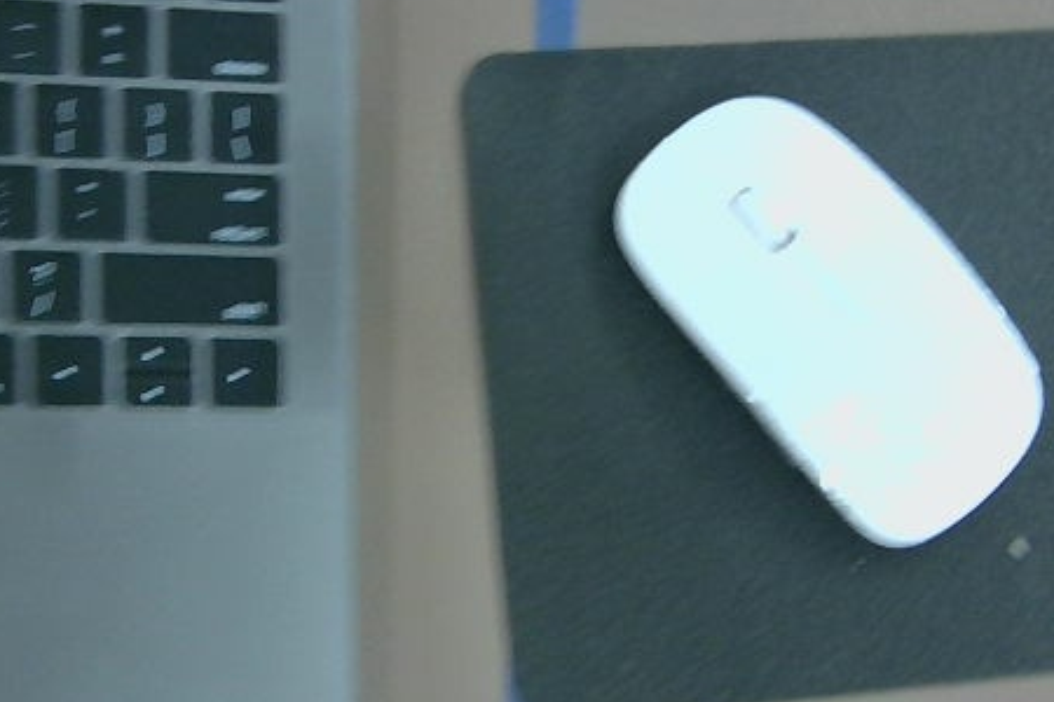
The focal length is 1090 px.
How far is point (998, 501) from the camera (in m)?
0.272
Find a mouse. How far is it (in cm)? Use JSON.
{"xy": [835, 307], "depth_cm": 25.7}
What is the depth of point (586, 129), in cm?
26.2
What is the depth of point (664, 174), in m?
0.255
